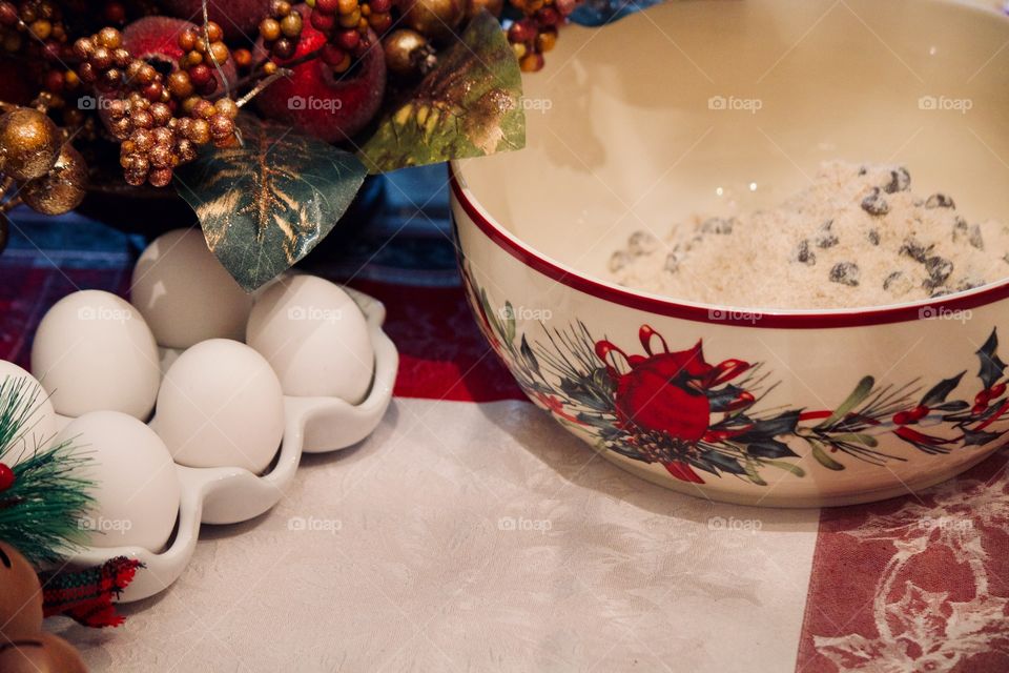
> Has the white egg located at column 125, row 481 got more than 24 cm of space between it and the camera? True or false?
True.
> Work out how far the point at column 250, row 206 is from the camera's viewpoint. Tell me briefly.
Around 57.6 cm.
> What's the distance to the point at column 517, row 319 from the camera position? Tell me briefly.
I'd estimate 57.7 cm.
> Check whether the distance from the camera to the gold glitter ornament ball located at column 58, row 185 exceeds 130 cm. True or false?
False.
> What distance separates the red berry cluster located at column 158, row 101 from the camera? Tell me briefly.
Looks like 56.9 cm.
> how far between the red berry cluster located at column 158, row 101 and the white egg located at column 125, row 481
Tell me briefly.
Somewhere around 13.8 cm.
